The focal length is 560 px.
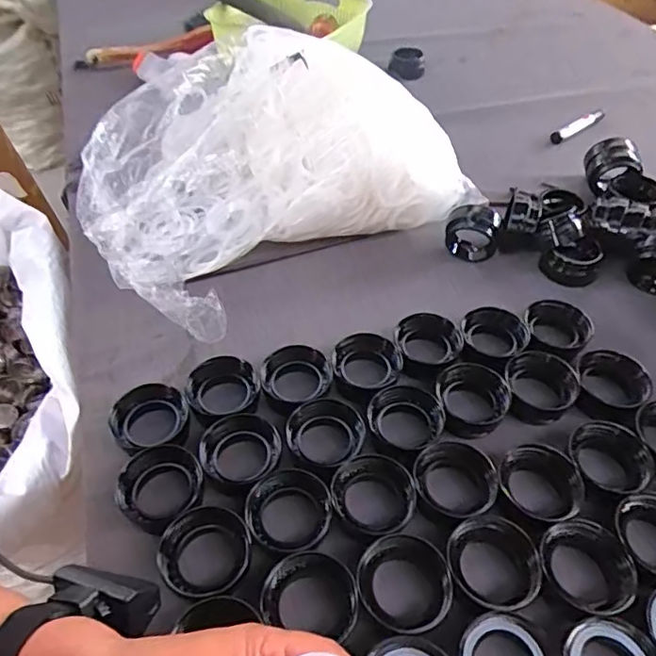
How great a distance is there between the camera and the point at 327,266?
671mm

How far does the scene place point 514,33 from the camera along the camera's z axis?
3.614 ft

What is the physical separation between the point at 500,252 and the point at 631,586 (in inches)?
15.17

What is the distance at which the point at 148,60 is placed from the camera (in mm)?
1030

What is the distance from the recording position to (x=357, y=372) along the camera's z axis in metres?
0.56

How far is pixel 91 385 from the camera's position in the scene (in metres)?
0.56

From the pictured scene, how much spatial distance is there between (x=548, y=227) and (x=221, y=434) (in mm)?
433

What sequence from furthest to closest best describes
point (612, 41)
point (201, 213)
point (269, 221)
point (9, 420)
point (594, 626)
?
1. point (612, 41)
2. point (9, 420)
3. point (201, 213)
4. point (269, 221)
5. point (594, 626)

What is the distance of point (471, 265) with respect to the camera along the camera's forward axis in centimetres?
65.8

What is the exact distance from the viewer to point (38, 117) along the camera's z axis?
7.013 feet

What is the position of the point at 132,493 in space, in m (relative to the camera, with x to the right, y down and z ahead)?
(-0.160, 0.135, 0.460)

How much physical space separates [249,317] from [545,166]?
572 mm

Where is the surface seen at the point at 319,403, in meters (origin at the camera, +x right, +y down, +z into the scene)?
(-0.007, 0.067, 0.499)

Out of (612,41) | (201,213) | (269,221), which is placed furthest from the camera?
(612,41)

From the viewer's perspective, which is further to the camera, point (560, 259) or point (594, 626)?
point (560, 259)

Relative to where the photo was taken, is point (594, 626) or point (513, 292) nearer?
point (594, 626)

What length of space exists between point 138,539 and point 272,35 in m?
0.59

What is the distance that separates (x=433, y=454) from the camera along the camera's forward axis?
48.2cm

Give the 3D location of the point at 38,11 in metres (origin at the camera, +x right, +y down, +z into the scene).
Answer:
(-1.015, -1.108, 1.971)

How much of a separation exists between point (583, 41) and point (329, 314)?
35.86 inches

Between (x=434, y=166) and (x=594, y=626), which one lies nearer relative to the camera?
(x=594, y=626)

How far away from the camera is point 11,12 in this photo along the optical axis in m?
2.01

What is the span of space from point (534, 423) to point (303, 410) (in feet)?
0.72
